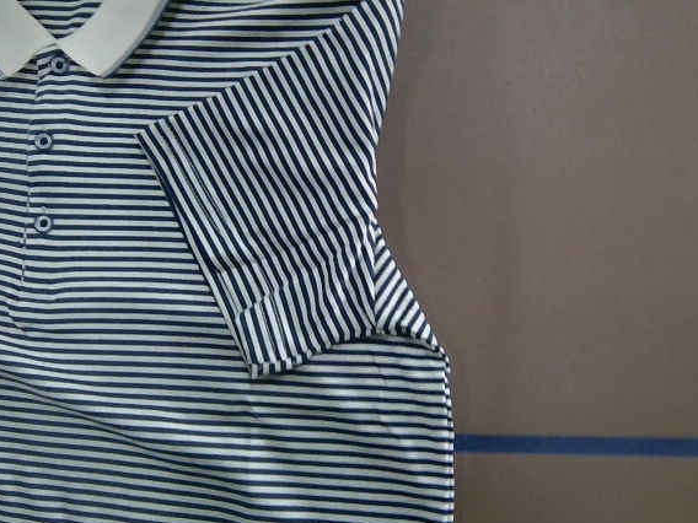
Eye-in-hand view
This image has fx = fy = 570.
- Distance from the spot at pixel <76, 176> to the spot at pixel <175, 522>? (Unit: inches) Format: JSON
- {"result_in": 8.3}
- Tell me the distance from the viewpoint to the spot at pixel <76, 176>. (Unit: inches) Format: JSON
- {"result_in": 13.5}
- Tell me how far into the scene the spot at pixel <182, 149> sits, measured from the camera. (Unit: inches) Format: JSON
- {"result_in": 13.3}
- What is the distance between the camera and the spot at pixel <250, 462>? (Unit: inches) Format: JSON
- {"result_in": 12.2}
